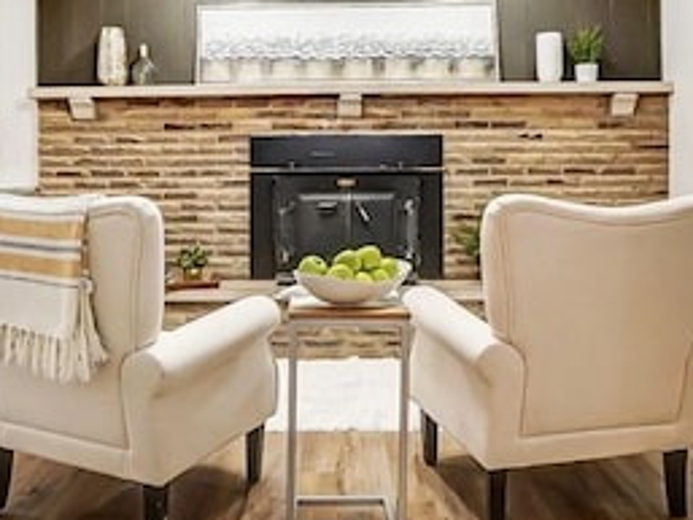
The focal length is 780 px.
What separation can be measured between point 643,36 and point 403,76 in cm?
155

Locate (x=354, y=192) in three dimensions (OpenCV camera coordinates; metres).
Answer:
(0.05, -0.45, 4.92)

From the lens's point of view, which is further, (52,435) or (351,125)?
(351,125)

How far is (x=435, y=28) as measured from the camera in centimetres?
481

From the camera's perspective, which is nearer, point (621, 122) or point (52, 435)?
point (52, 435)

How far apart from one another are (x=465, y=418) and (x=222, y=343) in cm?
71

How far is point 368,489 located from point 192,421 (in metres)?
0.67

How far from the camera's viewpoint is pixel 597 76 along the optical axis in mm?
4832

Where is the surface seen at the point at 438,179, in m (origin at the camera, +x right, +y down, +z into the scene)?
(0.58, -0.53, 4.94)

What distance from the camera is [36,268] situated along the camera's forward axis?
1.96 m

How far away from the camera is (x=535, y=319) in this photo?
2.04 metres

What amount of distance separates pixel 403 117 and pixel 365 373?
72.7 inches

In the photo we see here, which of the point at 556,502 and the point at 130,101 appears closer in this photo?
the point at 556,502

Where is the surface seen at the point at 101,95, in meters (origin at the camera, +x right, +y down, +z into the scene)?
(-1.53, -1.04, 4.77)

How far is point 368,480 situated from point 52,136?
133 inches

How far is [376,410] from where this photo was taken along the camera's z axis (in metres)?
3.27

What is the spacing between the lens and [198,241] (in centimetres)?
498

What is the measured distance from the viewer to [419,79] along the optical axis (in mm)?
4851

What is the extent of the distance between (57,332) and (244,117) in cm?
317

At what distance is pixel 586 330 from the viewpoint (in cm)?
208

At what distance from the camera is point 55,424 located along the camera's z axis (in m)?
2.16
